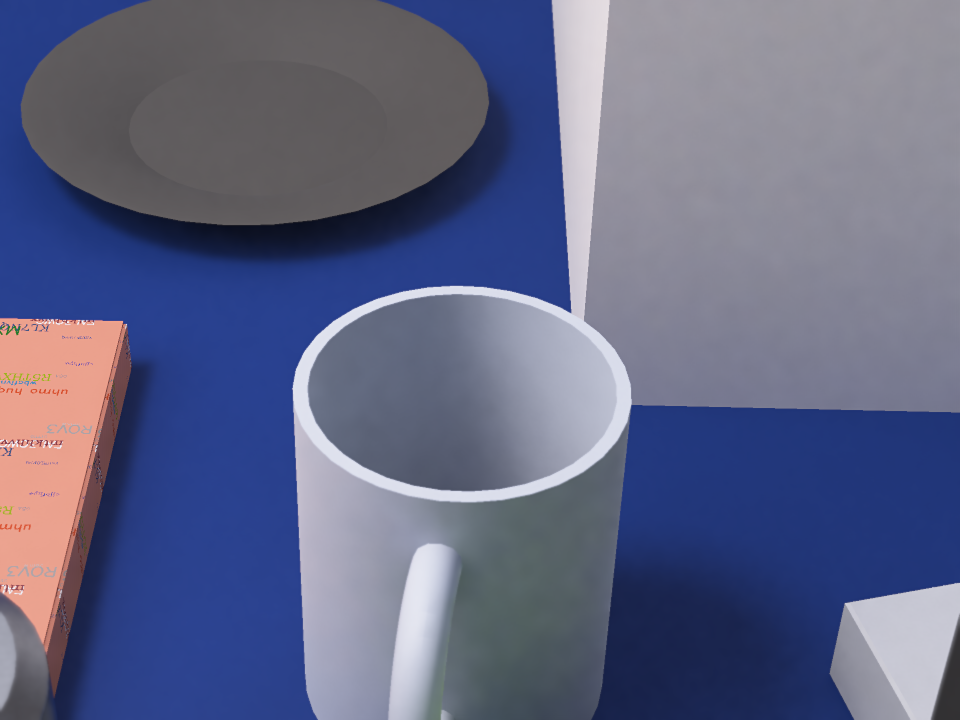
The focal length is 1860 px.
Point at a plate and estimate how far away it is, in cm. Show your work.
Position in the image: (254, 108)
Opposite edges: (21, 112), (486, 112)
Size in the image = 486 − 21 = 465 px
Actual size ≈ 15.0 cm
Distance from the camera = focal length × actual size / size in the image = 1860 × 15.0 / 465 = 60.0 cm
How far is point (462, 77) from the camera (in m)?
0.629
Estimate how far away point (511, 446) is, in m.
0.437
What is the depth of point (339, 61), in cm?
65.2
